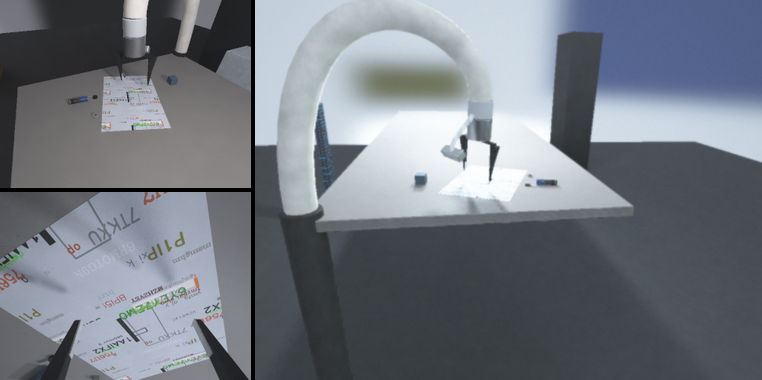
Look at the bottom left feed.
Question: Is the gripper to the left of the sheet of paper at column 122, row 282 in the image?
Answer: No

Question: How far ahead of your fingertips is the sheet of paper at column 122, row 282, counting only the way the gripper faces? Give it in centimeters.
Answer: 3 cm

